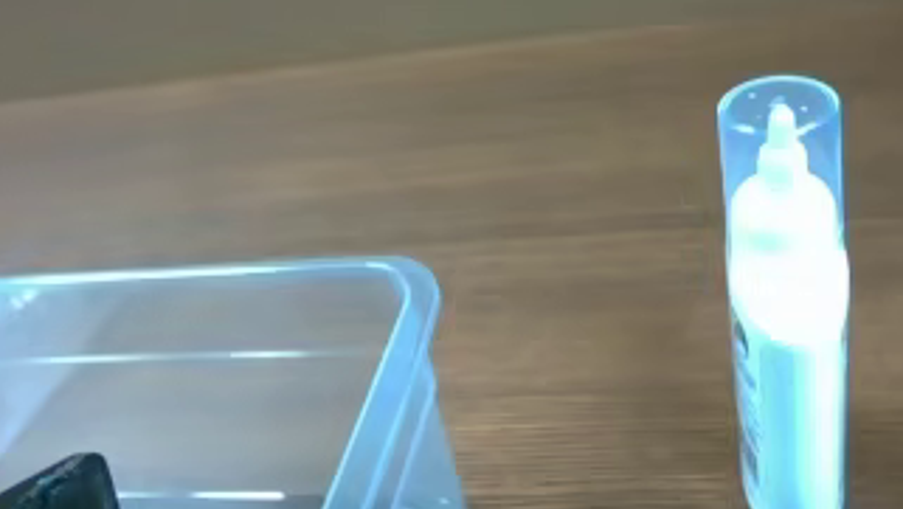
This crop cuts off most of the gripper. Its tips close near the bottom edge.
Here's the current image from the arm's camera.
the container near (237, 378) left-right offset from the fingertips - Left: 0.11 m
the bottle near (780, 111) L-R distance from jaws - Right: 0.05 m
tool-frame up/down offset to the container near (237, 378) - Down: 0.12 m
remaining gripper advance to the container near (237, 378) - 0.17 m
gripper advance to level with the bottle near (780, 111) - 0.13 m
